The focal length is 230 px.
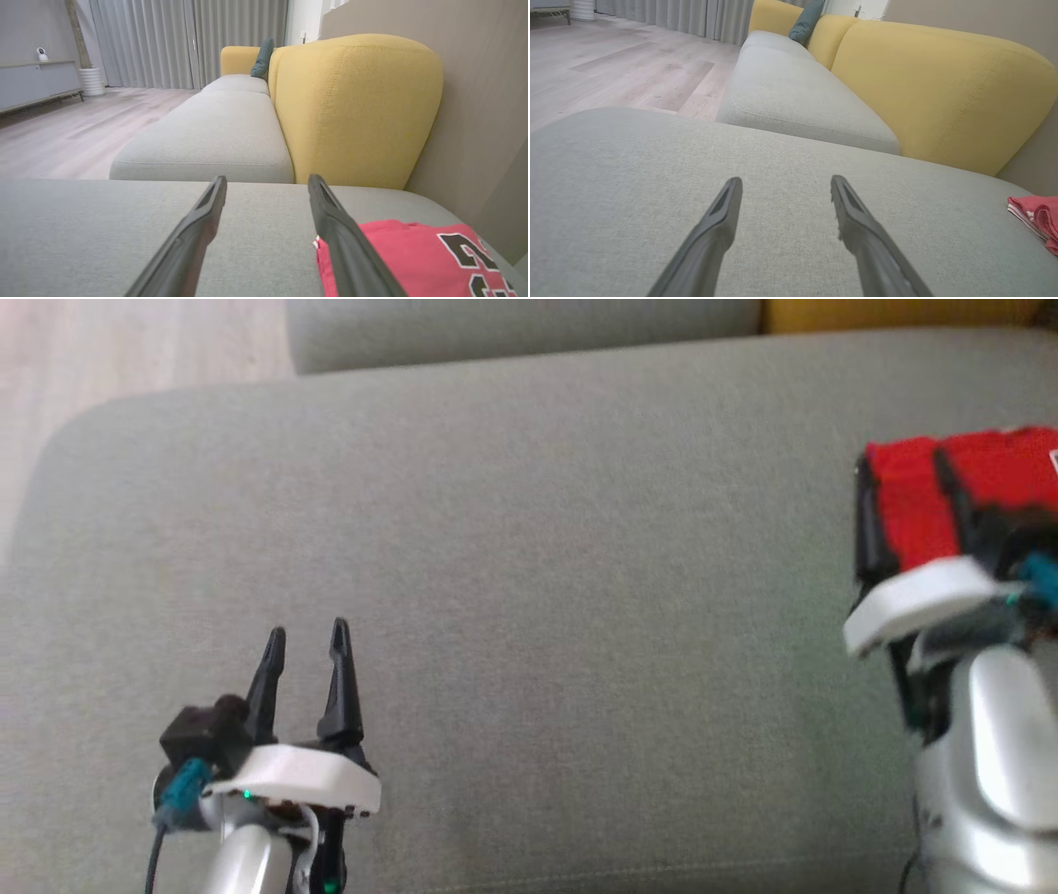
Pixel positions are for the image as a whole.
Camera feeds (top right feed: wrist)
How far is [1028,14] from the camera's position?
762 mm

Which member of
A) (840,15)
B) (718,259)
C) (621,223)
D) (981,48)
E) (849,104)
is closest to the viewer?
(718,259)

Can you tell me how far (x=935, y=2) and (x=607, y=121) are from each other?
1.541 metres

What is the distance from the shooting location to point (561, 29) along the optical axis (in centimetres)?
192.4

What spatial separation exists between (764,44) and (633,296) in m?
1.708

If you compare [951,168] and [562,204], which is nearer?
[562,204]

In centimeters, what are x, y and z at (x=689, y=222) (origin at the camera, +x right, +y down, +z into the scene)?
(-10.1, 7.0, 20.6)

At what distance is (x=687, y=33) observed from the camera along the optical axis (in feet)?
10.869

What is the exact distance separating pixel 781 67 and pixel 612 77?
110.4 cm

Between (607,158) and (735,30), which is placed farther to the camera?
(735,30)

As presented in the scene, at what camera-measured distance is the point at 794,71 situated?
0.987 meters

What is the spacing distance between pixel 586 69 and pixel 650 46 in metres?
0.952

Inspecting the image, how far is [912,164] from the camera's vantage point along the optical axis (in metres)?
0.471

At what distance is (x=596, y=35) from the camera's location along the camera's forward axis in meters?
2.014

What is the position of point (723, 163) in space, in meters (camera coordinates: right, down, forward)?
(-0.094, 0.021, 0.295)

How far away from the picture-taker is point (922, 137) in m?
0.699

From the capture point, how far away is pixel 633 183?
0.753ft
